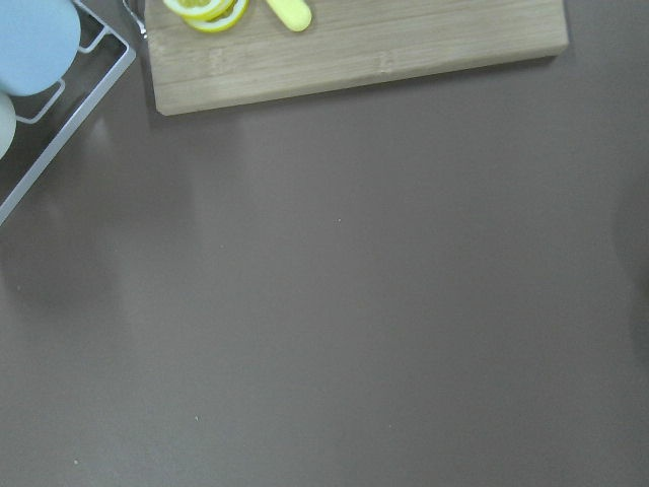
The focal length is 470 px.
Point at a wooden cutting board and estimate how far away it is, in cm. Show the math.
Position in the image: (359, 43)
Endpoints: (150, 57), (536, 57)
Apparent span = 536 - 150 = 386 px
Physical span ≈ 30.9 cm
Distance = focal length × physical span / apparent span = 470 × 30.9 / 386 = 37.6 cm
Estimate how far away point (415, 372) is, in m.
0.387
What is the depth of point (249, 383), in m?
0.392
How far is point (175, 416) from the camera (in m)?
0.394
